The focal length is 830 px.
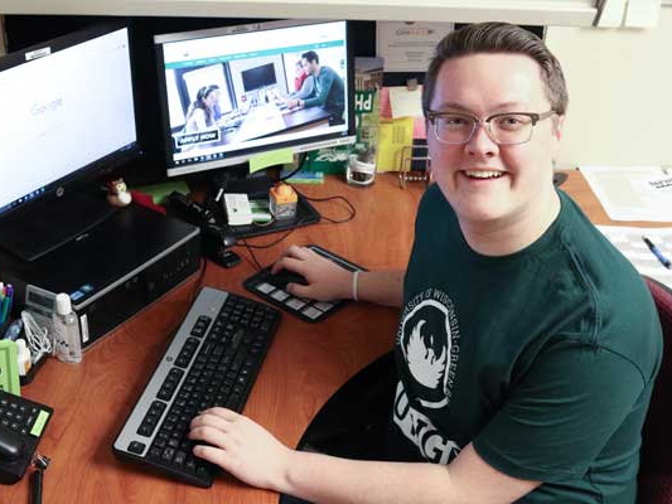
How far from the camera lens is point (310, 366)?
4.66ft

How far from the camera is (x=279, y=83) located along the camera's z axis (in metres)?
1.76

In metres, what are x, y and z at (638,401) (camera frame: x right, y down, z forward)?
(0.43, 0.21, 1.16)

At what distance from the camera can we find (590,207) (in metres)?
1.95

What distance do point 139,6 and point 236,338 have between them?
0.61 meters

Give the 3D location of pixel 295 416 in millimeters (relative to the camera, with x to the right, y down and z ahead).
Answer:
(-64, 262, 1317)

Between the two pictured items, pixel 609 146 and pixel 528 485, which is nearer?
pixel 528 485

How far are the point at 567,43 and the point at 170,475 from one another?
1.37 metres

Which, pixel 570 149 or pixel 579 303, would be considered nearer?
pixel 579 303

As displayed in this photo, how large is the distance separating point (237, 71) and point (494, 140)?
768 millimetres

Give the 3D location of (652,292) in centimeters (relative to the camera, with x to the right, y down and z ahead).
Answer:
(51, 7, 131)

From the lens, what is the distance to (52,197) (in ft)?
5.01

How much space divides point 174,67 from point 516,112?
0.81 meters

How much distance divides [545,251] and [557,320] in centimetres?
10

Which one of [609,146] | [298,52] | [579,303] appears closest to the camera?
[579,303]

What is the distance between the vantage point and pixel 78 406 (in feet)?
4.30

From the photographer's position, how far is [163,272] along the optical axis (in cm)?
154

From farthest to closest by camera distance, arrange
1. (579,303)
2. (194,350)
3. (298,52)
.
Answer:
1. (298,52)
2. (194,350)
3. (579,303)

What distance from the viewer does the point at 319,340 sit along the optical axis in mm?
1481

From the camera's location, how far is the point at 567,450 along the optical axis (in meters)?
1.10

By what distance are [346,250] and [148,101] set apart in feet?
1.74

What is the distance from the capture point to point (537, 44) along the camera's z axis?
1.11 meters

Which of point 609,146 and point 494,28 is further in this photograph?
point 609,146
